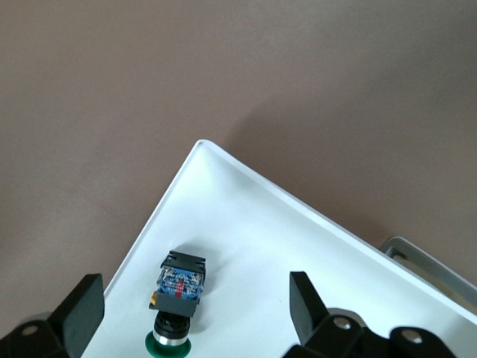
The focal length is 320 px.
> In the gripper frame, how far must I translate up or down so I'm aligned with the button @ (178, 288)? Report lengths in centimetres. Format: JSON Positive means down.
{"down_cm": 4.8}
> Should the TCP slide left or right to align with the button @ (178, 288)? Format: JSON
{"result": "left"}
> Would the hand remain short of the button @ (178, 288) following a 4.9 cm forward move along its axis? Format: JSON
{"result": true}
